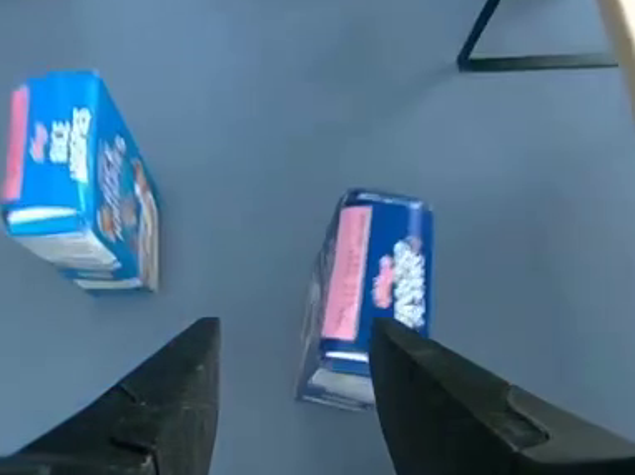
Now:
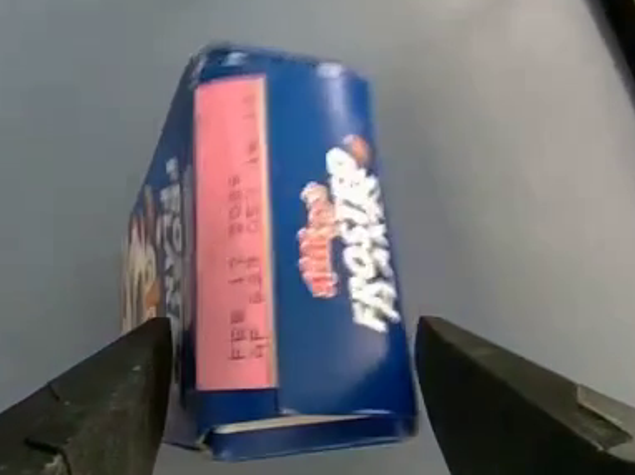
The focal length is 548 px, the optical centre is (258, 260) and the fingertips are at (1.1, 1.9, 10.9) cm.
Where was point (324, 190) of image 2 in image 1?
[390, 260]
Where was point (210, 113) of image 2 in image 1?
[345, 221]
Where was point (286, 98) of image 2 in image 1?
[381, 217]
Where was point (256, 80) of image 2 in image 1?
[368, 208]
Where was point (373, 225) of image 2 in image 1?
[415, 278]
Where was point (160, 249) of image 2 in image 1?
[322, 282]
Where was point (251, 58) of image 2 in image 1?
[371, 197]
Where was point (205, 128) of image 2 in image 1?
[342, 228]
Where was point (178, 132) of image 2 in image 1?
[334, 227]
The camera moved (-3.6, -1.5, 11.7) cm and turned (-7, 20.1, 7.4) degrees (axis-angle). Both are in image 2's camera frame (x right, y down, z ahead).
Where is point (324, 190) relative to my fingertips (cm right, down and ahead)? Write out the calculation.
Same point in image 1: (390, 260)
Lens distortion: small
With the camera's turn undone = (390, 260) rotated by (7, -20.1, -7.4) degrees = (190, 188)
Parallax in x = 190 - 324 = -134 px
Pixels from centre = 190 - 258 = -68 px
Depth = (focal length · move right - pixels from centre · move ahead) / parallax = (548 · (-3.6) - (-68) · 11.7) / (-134) = (-1972.8 - (-795.6)) / (-134) = -1177.2 / (-134) = 8.8 cm
Right of the camera = (x - centre x) · depth / focal length = (324 - 258) · 8.8 / 548 = 1.1 cm
Down from the camera = (y - centre y) · depth / focal length = (190 - 260) · 8.8 / 548 = -1.1 cm
Offset = (right, down, depth) - fingertips = (1.1, -1.1, 8.8) - (1.1, 1.9, 10.9) = (0.0, -3.0, -2.1) cm
Between the fingers? no
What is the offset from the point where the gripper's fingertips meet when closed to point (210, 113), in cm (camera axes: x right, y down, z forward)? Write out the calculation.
Same point in image 1: (345, 221)
Lens distortion: small
With the camera's turn undone = (345, 221) rotated by (7, -20.1, -7.4) degrees = (140, 153)
Parallax in x = 140 - 210 = -70 px
Pixels from centre = 140 - 258 = -118 px
Depth = (focal length · move right - pixels from centre · move ahead) / parallax = (548 · (-3.6) - (-118) · 11.7) / (-70) = (-1972.8 - (-1380.6)) / (-70) = -592.2 / (-70) = 8.5 cm
Right of the camera = (x - centre x) · depth / focal length = (210 - 258) · 8.5 / 548 = -0.7 cm
Down from the camera = (y - centre y) · depth / focal length = (113 - 260) · 8.5 / 548 = -2.3 cm
Offset = (right, down, depth) - fingertips = (-0.7, -2.3, 8.5) - (1.1, 1.9, 10.9) = (-1.8, -4.2, -2.4) cm
Between the fingers? no
